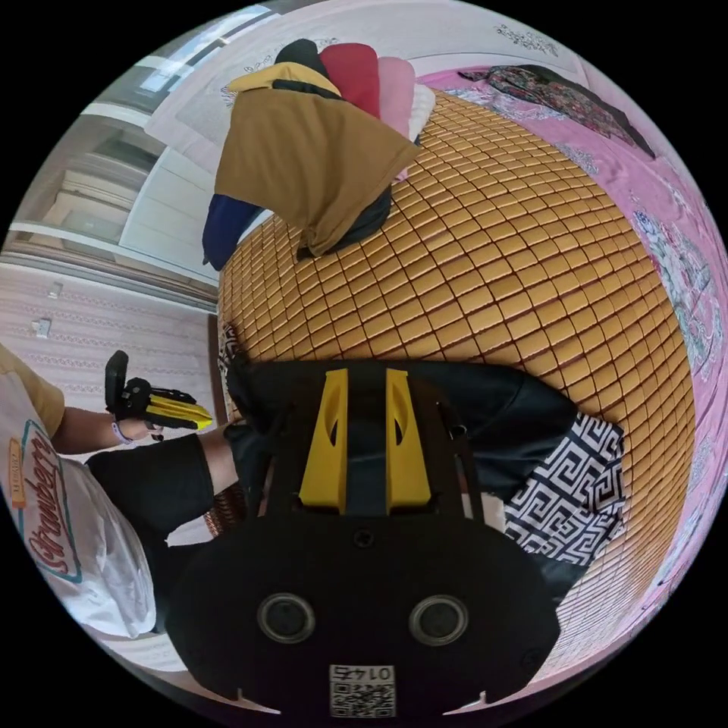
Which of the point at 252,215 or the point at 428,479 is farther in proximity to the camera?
the point at 252,215

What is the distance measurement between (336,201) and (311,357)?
0.671 ft

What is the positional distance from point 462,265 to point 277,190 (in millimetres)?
262

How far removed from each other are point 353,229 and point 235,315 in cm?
27.6

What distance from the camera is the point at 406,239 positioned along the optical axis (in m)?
0.231

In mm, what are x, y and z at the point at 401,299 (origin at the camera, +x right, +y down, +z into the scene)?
(39, -81, 228)

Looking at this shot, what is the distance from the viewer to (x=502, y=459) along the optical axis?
0.171 m

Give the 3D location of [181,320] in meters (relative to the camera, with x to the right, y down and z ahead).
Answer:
(-1.164, -0.319, 1.008)

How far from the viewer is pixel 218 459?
0.326 metres

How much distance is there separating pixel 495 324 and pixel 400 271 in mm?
122

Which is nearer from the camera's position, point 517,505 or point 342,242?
point 517,505

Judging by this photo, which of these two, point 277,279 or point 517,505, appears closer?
point 517,505

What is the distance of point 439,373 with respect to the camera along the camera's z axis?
0.202 metres

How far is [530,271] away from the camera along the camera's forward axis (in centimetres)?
17.0

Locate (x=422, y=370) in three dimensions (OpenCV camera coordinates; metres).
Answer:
(0.056, -0.001, 0.209)

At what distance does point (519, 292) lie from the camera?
0.176 meters

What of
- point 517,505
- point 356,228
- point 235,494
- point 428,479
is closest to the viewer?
point 428,479

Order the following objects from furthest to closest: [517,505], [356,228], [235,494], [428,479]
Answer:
[235,494]
[356,228]
[517,505]
[428,479]

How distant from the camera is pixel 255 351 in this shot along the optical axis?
32.1 cm

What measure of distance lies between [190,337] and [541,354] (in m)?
1.547

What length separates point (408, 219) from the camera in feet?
0.760

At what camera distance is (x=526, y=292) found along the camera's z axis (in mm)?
173

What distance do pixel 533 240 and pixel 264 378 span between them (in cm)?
39.4
